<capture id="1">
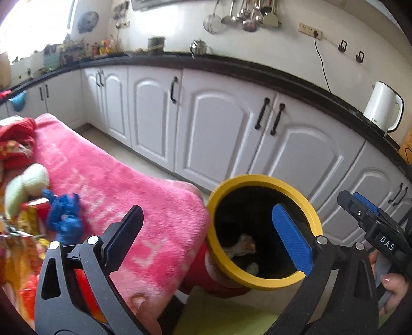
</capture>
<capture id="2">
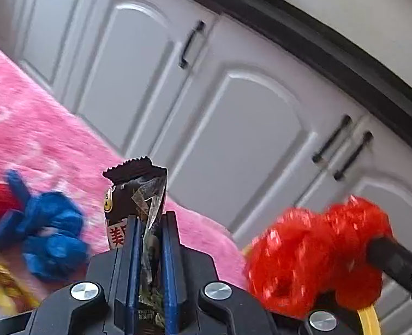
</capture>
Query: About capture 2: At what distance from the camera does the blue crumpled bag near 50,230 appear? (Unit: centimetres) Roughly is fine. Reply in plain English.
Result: The camera is 23 cm from the blue crumpled bag near 50,230.
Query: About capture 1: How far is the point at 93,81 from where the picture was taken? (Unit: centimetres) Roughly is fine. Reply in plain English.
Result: Estimated at 93 cm.
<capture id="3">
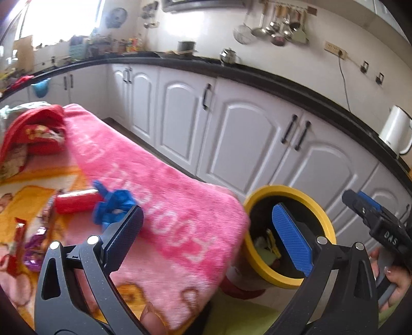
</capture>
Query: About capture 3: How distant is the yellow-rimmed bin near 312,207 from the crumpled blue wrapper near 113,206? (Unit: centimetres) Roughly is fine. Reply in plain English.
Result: Around 46 cm, point to point.
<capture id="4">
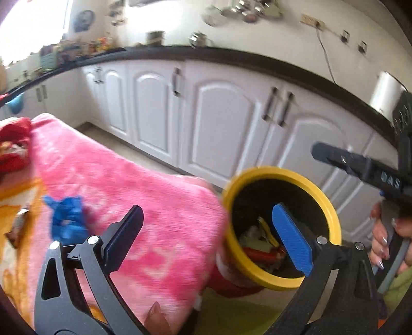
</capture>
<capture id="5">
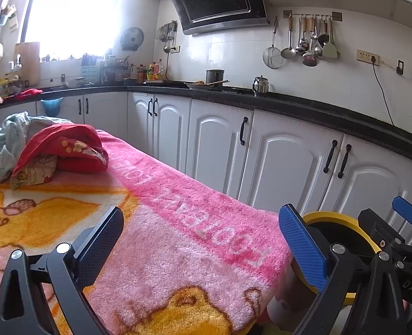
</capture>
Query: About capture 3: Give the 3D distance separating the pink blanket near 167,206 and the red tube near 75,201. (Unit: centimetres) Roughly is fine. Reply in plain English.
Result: That's roughly 15 cm.
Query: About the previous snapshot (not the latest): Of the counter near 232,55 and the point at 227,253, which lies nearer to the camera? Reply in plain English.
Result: The point at 227,253 is nearer.
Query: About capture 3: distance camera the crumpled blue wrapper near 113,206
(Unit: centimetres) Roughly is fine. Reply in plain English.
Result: Approximately 18 cm.
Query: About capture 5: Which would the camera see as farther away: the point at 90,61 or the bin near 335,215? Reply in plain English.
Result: The point at 90,61 is deeper.
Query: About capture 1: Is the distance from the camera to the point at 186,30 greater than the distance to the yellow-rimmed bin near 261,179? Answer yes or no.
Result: Yes.
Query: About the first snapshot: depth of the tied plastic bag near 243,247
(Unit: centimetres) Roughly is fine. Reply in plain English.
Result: About 43 cm from the camera.
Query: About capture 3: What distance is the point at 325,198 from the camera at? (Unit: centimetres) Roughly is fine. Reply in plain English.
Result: It's 54 cm away.
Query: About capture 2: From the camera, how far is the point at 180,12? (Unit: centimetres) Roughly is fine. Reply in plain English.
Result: Estimated at 77 cm.
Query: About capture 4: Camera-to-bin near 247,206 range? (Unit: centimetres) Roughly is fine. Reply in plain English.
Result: Roughly 39 cm from the viewpoint.
